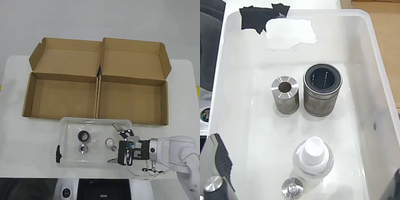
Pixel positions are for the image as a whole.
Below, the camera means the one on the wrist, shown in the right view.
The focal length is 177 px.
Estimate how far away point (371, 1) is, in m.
0.403
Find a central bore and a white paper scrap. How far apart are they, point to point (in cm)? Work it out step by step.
Central bore: at (285, 87), depth ≈ 25.6 cm
White paper scrap: at (290, 33), depth ≈ 26.4 cm
Offset in the image plane ≈ 8.5 cm
Depth offset = 26.4 - 25.6 = 0.8 cm
Straight-line distance = √(offset in the image plane² + depth offset²) = √(8.5² + 0.8²) = 8.5 cm
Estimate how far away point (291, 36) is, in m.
0.270
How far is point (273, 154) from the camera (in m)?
0.261
